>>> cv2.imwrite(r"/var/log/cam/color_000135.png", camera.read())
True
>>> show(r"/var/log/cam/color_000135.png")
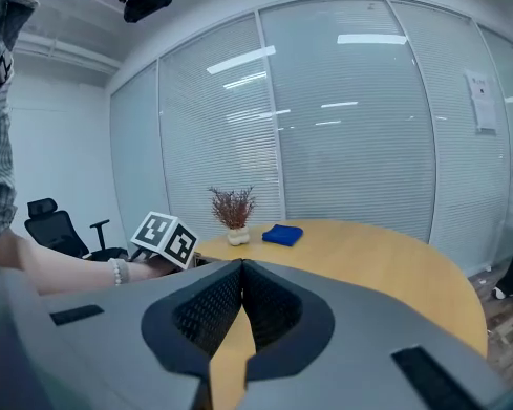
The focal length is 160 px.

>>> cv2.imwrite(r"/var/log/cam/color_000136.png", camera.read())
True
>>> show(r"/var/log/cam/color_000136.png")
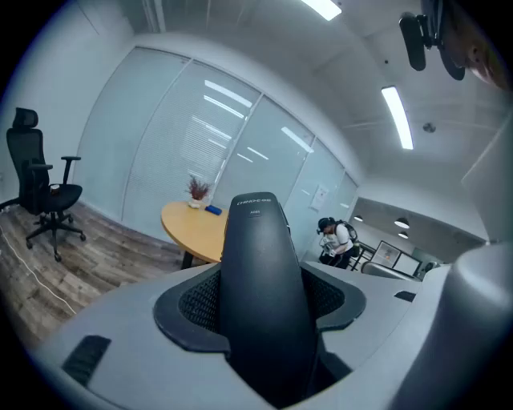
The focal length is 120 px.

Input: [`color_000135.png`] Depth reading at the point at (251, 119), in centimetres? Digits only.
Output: 96.2
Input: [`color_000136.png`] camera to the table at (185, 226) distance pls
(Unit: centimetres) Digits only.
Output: 64.1
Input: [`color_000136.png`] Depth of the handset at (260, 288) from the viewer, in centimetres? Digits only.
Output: 7.2
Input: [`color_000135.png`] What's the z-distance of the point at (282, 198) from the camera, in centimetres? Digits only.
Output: 103.5
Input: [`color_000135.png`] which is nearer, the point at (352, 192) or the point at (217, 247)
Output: point at (217, 247)
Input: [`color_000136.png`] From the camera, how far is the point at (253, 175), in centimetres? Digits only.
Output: 155.3
